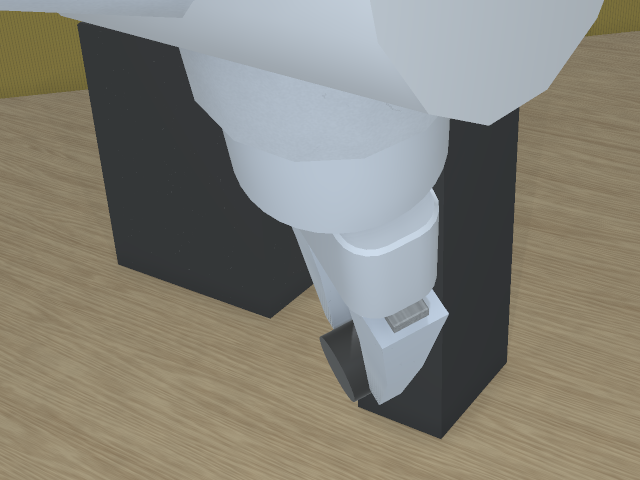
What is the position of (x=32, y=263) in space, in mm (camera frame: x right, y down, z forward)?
(-707, 58, 2535)

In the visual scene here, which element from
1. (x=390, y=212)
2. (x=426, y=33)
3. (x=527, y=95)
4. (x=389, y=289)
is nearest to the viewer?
(x=426, y=33)

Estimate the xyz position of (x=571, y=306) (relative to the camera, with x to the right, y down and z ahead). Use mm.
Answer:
(550, 145, 2254)

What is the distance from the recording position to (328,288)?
44.9 centimetres

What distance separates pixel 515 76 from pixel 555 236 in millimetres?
2366

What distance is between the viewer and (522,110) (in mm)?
3211

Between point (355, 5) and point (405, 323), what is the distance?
0.193 metres

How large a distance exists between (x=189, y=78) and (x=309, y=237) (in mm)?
100

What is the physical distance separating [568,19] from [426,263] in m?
0.122

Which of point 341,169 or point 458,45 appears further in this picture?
point 341,169

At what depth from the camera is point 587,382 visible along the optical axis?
6.630 feet

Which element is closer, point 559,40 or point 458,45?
point 458,45

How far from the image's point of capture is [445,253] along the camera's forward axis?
170.3cm

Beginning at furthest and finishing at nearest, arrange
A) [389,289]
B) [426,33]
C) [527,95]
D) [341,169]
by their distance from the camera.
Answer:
[389,289] → [341,169] → [527,95] → [426,33]

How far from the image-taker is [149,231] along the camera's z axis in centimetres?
237.6

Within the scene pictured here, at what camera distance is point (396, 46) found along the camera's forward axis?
182 millimetres

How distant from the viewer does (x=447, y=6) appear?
191 mm

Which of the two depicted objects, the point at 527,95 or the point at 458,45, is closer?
the point at 458,45

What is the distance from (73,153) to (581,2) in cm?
298.3

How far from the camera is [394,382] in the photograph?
16.29 inches

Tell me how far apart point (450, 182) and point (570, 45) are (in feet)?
4.685

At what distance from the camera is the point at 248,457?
188.0 cm

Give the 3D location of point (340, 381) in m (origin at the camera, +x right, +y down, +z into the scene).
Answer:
(0.010, 0.067, 0.487)
